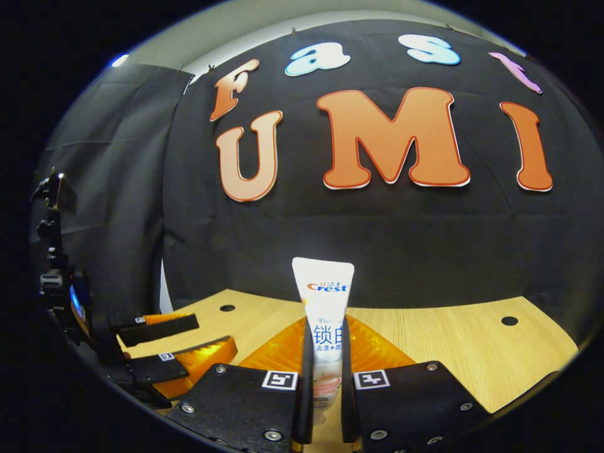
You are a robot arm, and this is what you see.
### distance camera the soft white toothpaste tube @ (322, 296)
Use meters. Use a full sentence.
The camera sees the soft white toothpaste tube @ (322, 296) at a depth of 0.130 m.

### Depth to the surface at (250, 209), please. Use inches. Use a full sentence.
Relative to the camera, the surface at (250, 209) sits at a depth of 24.5 in.

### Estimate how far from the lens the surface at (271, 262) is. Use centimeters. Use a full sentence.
From the lens, the surface at (271, 262) is about 63.0 cm away.

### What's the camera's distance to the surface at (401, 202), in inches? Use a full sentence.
From the viewpoint of this photo, the surface at (401, 202) is 16.4 in away.

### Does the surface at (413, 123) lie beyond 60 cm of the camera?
No

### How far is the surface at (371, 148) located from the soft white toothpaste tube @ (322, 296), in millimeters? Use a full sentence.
The actual distance between the surface at (371, 148) and the soft white toothpaste tube @ (322, 296) is close to 412 mm.

